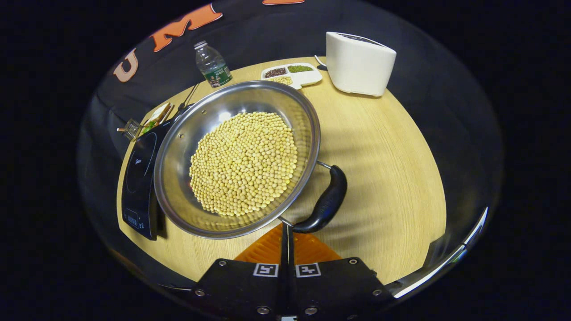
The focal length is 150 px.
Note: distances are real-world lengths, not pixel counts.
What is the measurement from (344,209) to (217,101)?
0.276 m

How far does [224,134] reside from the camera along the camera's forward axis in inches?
8.66

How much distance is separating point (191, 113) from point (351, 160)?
280mm

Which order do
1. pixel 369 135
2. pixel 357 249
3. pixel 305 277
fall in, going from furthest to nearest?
pixel 369 135
pixel 357 249
pixel 305 277

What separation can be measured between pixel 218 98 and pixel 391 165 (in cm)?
30.5

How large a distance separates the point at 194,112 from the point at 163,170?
128 millimetres

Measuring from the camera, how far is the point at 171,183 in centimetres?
18.5

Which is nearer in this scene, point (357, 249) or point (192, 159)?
point (357, 249)

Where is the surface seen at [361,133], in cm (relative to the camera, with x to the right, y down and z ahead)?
(12.7, -7.5, 20.5)

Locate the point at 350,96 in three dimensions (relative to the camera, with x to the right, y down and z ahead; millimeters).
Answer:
(141, -182, 241)

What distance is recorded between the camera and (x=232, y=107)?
0.221 m

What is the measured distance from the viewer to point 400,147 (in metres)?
0.182

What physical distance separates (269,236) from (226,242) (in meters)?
0.107

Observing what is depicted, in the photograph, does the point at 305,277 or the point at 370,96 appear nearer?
the point at 305,277

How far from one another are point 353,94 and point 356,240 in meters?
0.304

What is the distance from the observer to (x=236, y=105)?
0.719 ft

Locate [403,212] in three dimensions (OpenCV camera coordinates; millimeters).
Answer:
(170, 61, 149)

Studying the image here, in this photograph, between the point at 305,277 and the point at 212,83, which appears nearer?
the point at 305,277

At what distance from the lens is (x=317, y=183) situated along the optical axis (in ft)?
0.617

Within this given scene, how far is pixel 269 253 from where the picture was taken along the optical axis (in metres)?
0.088

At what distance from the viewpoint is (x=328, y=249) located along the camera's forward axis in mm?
88

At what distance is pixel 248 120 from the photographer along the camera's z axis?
0.716ft

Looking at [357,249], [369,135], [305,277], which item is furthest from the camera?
[369,135]
